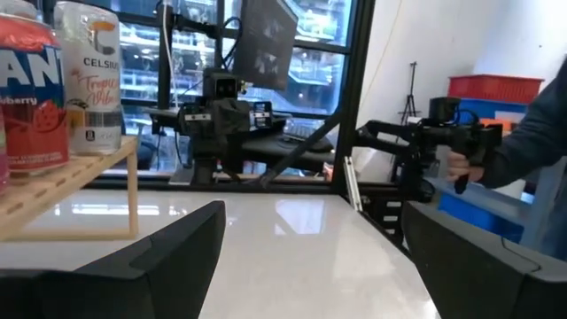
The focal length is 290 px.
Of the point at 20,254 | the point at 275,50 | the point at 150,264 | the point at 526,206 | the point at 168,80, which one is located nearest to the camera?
the point at 150,264

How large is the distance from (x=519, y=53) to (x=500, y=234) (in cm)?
240.7

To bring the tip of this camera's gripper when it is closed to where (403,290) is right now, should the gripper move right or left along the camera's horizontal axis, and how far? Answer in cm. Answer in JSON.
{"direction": "right", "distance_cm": 16.4}

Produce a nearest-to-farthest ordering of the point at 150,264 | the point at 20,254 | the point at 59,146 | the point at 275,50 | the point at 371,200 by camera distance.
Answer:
1. the point at 150,264
2. the point at 59,146
3. the point at 20,254
4. the point at 371,200
5. the point at 275,50

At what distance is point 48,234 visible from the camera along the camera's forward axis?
446 millimetres

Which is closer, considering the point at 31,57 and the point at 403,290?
the point at 31,57

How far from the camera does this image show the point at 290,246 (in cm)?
50.9

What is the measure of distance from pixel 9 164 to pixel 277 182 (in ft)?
2.02

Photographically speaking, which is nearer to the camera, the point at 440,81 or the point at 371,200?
the point at 371,200

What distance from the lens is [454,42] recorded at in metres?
3.79

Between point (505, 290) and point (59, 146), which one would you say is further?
point (59, 146)

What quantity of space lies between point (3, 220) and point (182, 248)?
0.593ft

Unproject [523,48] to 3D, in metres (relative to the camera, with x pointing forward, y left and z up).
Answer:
(3.331, -2.783, 1.340)

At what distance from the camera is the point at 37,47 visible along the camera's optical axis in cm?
22.0

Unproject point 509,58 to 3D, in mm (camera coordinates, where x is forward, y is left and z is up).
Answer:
(3460, -2730, 1262)

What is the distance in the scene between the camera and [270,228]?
0.57 m

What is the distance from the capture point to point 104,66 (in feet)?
1.00

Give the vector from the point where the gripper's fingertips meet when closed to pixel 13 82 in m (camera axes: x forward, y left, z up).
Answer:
(0.104, 0.214, 0.079)

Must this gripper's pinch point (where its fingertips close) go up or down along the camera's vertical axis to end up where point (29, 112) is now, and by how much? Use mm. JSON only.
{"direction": "up", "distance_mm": 58}

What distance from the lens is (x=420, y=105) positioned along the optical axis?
3.97 meters

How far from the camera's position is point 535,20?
126.67 inches

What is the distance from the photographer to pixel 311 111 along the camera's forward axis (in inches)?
157.21

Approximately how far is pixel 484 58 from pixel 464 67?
0.23 meters

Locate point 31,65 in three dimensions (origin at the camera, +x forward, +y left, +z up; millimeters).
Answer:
(219, 196, 75)

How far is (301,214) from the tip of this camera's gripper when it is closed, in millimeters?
551

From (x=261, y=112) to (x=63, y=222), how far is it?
0.41 metres

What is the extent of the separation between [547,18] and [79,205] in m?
4.48
